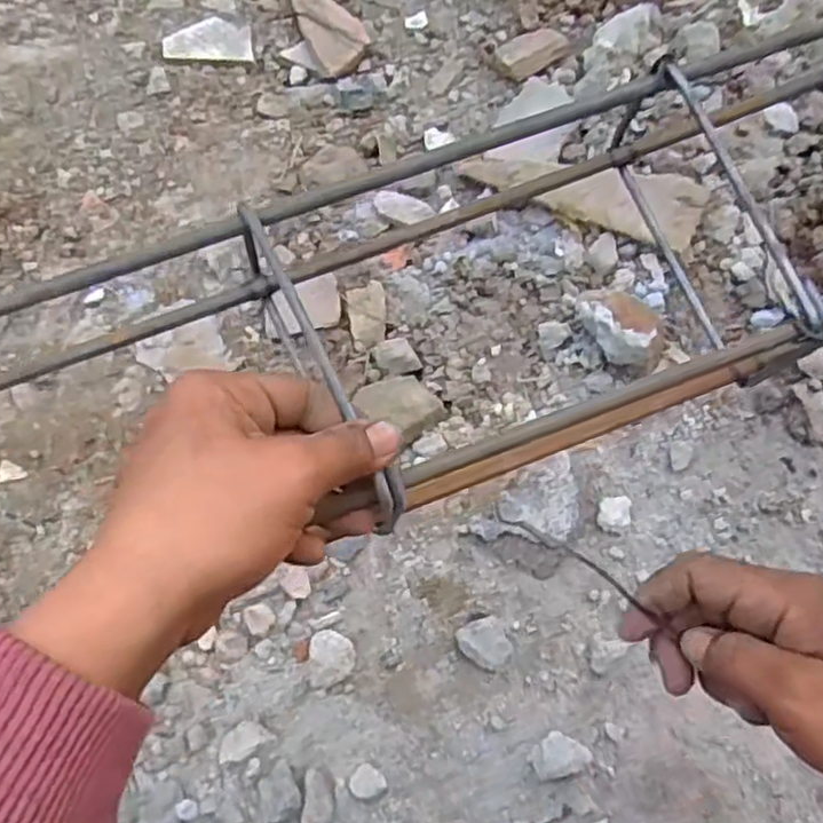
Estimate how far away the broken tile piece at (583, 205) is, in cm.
60.6
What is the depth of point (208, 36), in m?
0.656
